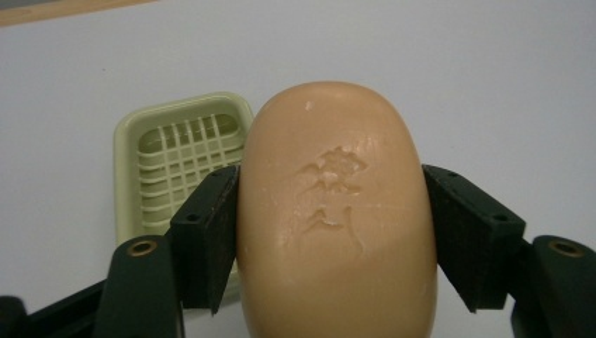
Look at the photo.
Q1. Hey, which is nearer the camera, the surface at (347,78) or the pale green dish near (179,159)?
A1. Looks like the pale green dish near (179,159).

